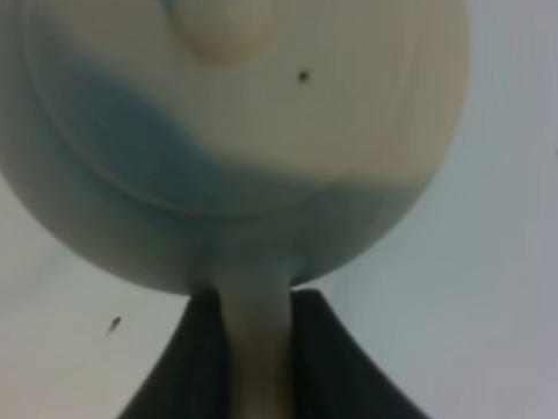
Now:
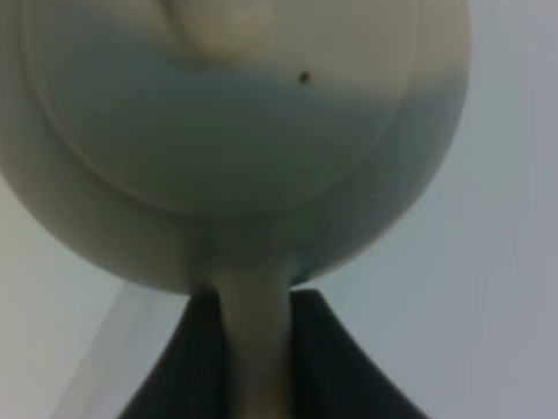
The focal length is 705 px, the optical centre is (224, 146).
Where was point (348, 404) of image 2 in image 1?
on the gripper
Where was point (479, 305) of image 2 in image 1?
out of view
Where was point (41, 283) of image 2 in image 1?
hidden
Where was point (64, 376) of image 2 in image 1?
hidden
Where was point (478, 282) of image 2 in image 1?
out of view
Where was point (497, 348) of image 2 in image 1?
out of view
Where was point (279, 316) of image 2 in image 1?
on the gripper
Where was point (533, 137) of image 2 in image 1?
out of view
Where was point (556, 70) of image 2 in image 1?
out of view
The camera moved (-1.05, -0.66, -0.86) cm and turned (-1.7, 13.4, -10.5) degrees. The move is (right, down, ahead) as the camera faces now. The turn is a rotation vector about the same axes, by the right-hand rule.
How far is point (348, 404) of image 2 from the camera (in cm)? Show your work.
In image 1: it moves with the camera, so can't triangulate
Estimated depth ≈ 8.2 cm
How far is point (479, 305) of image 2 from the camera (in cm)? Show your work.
In image 1: out of view, so can't triangulate
Estimated depth ≈ 47.8 cm
